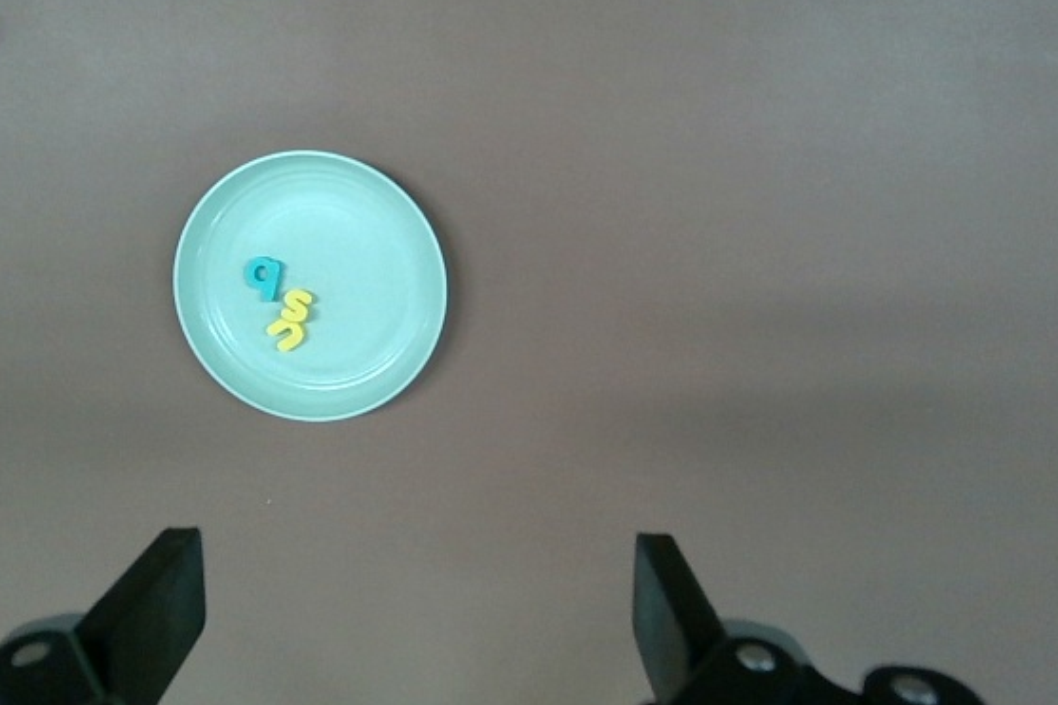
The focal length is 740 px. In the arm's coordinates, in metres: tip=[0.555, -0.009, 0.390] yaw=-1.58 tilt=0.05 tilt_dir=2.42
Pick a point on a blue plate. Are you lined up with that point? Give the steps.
Blue plate: at (352, 242)
Spot straight below the gripper: (471, 281)
Error right in the image ≈ -0.087 m
Error up in the image ≈ 0.031 m
Image right, in the arm's axes = (cos(yaw), sin(yaw)) = (cos(-1.58), sin(-1.58)) = (-0.009, -1.000)
Image up, in the arm's axes = (-sin(yaw), cos(yaw)) = (1.000, -0.009)
Move = error right × image right + error up × image up = -0.087 × (-0.009, -1.000) + 0.031 × (1.000, -0.009) = (0.032, 0.087) m
Target = tip + move = (0.555, -0.009) + (0.032, 0.087) = (0.587, 0.078) m
Distance to move = √(0.032² + 0.087²) = 0.093 m
Lined up (within 0.02 m)? 0.093 ≥ 0.02, so no
